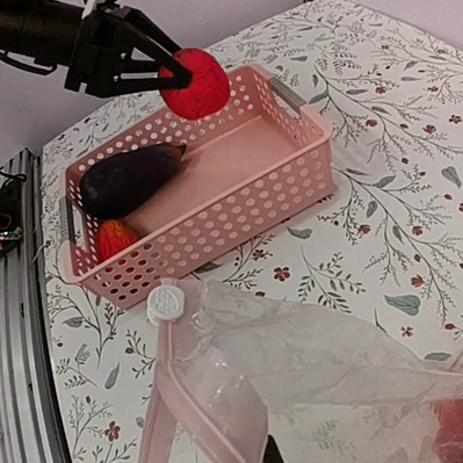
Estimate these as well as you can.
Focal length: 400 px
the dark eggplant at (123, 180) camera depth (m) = 0.46
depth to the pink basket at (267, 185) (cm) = 37
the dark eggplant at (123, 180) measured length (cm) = 14
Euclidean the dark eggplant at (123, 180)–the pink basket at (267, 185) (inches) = 8
